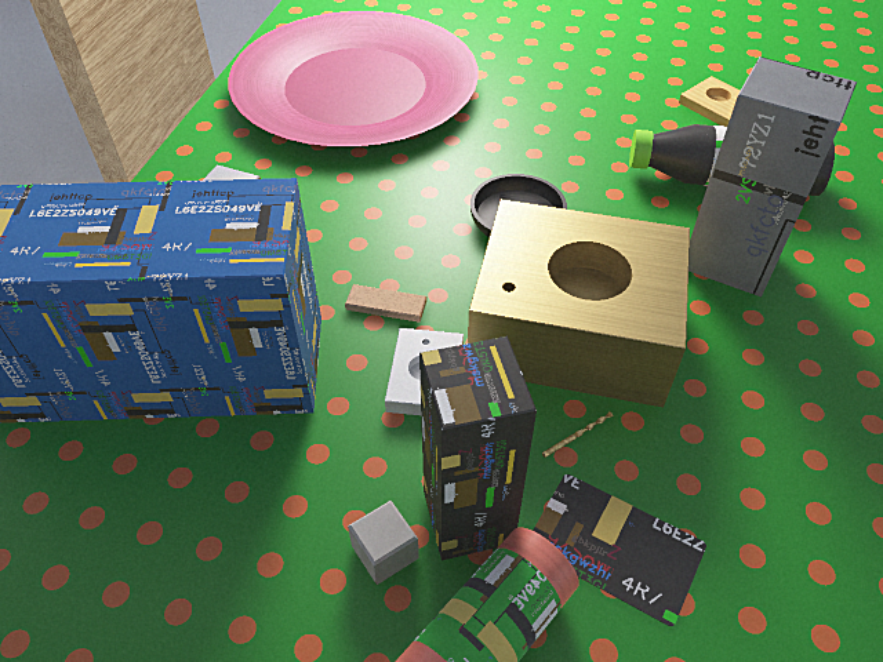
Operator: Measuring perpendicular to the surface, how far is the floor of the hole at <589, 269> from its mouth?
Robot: 2.4 cm
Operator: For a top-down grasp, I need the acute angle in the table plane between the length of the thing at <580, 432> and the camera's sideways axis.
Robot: 34 deg
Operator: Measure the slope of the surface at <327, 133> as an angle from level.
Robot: 16 deg
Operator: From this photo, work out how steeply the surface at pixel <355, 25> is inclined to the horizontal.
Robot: 14 deg
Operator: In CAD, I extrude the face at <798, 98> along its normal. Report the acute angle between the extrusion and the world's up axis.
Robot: 0 deg
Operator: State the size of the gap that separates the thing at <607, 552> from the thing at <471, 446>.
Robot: 0.6 cm
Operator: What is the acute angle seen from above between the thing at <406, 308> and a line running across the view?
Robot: 13 deg
